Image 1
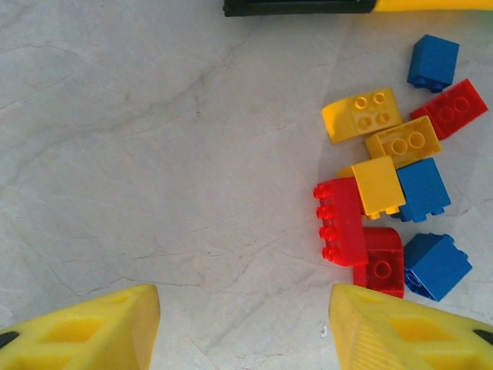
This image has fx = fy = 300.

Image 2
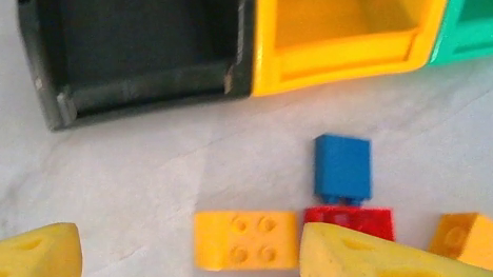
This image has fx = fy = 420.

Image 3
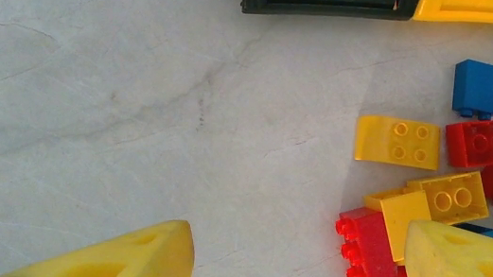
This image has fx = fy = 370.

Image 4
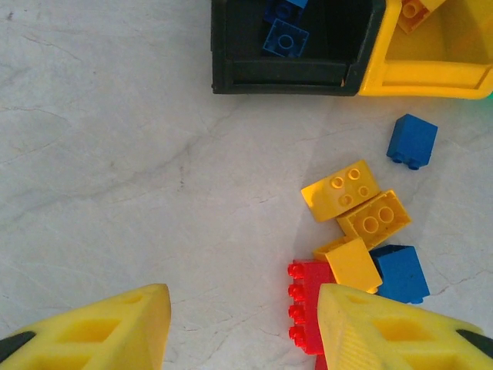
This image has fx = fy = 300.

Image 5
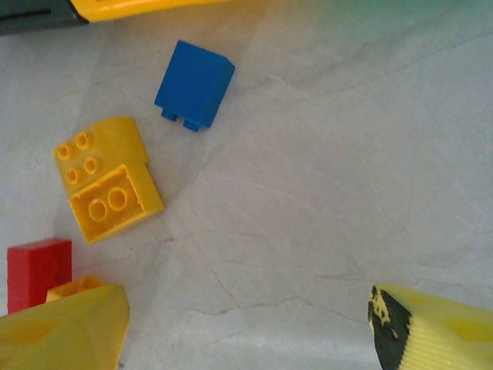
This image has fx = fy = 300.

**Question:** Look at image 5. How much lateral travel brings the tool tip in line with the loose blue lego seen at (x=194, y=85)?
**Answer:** 2.8 centimeters left

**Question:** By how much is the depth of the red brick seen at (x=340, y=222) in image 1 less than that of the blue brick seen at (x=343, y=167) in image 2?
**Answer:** 3.9 centimeters

